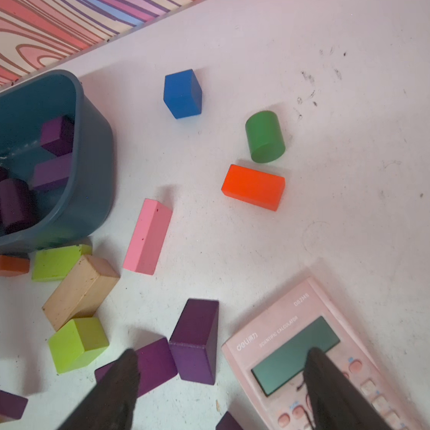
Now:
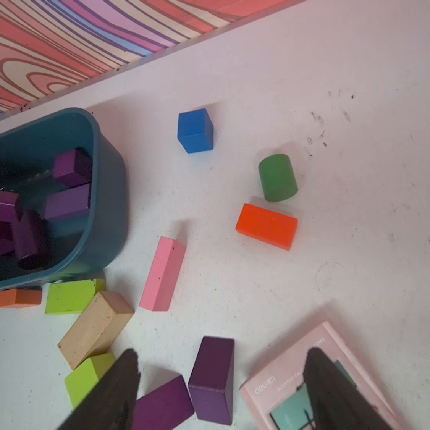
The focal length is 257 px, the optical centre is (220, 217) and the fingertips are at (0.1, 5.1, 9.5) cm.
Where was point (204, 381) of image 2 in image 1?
[186, 340]
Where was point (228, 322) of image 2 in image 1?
[212, 284]
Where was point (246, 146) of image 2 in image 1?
[234, 109]
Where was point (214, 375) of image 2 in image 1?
[197, 334]
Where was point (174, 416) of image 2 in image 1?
[156, 376]
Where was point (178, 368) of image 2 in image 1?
[162, 330]
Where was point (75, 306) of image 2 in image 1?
[61, 271]
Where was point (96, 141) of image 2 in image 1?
[78, 103]
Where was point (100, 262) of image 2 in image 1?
[85, 228]
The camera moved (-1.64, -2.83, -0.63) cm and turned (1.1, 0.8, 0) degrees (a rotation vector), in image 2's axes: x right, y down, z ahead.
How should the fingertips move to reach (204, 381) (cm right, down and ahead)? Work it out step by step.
Same point in image 1: (186, 340)
Lens distortion: small, but non-square pixels can throw off triangulation
Depth: about 19.6 cm
Right of the camera: about -1.2 cm
Down from the camera: about 11.7 cm
From the fingertips = (right, down, depth) - fingertips = (-1.2, 11.7, 19.6) - (0.1, 5.1, 9.5) = (-1.3, 6.6, 10.1) cm
Would closing now pinch that exact spot? no
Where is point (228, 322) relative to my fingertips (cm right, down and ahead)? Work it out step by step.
Same point in image 1: (212, 284)
Lens distortion: small, but non-square pixels can throw off triangulation
Depth: about 22.9 cm
Right of the camera: about 0.7 cm
Down from the camera: about 8.7 cm
From the fingertips = (right, down, depth) - fingertips = (0.7, 8.7, 22.9) - (0.1, 5.1, 9.5) = (0.6, 3.6, 13.4) cm
Would closing now pinch that exact spot? no
